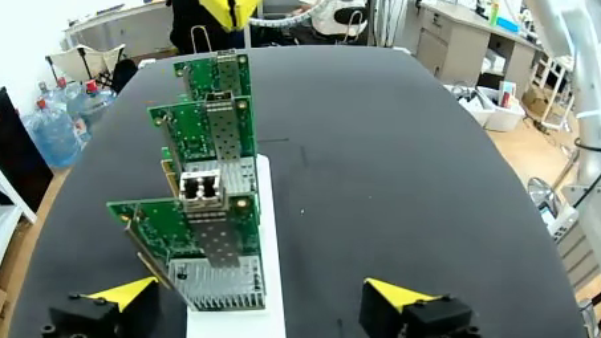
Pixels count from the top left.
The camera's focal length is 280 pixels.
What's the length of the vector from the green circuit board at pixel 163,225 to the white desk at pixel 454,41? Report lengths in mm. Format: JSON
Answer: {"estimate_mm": 2050}
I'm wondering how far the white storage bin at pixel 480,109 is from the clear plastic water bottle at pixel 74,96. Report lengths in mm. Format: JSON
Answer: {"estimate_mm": 2744}
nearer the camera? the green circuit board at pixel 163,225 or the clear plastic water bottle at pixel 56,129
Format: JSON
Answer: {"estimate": "green circuit board"}
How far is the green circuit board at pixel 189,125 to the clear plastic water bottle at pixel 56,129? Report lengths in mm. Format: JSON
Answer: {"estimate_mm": 1719}
